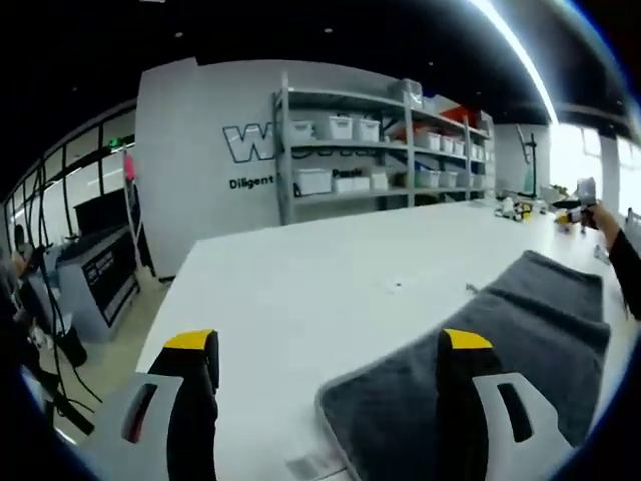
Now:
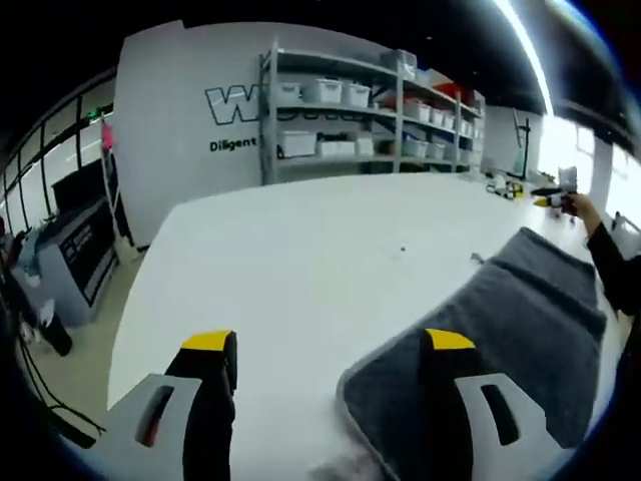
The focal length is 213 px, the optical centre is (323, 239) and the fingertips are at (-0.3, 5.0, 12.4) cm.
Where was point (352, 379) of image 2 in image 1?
[331, 390]
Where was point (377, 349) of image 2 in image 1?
[357, 369]
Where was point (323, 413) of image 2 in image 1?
[303, 417]
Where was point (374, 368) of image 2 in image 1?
[352, 384]
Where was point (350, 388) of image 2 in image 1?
[328, 397]
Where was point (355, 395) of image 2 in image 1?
[333, 403]
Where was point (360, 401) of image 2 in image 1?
[336, 409]
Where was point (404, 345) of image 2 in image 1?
[384, 367]
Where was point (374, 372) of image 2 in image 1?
[352, 387]
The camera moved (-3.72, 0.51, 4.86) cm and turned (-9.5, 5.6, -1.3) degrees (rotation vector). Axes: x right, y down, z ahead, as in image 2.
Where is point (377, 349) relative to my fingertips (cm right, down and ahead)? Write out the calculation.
Match in image 1: (357, 369)
Lens distortion: significant, but it mostly cancels in the depth
Corrected for the turn = (357, 369) rotated by (9.5, -5.6, 1.3) degrees = (332, 324)
Disparity in x = 332 - 377 = -45 px
Pixels from centre = 332 - 323 = 9 px
Depth = (focal length × move right - pixels from centre × move ahead) / disparity = (213 × (-3.72) - 9 × 4.86) / (-45) = (-792.36 - 43.74) / (-45) = -836.1 / (-45) = 18.6 cm
Right of the camera ≈ 5.3 cm
Down from the camera ≈ 10.8 cm
Offset = (right, down, depth) - fingertips = (5.3, 10.8, 18.6) - (-0.3, 5.0, 12.4) = (5.6, 5.8, 6.2) cm
Between the fingers? no
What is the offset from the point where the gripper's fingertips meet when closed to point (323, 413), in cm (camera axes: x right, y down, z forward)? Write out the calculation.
Match in image 1: (303, 417)
Lens distortion: too large to triangulate
Estimated depth ≈ 13.1 cm
Right of the camera ≈ -0.1 cm
Down from the camera ≈ 14.2 cm
Offset = (right, down, depth) - fingertips = (-0.1, 14.2, 13.1) - (-0.3, 5.0, 12.4) = (0.2, 9.2, 0.7) cm
Between the fingers? no
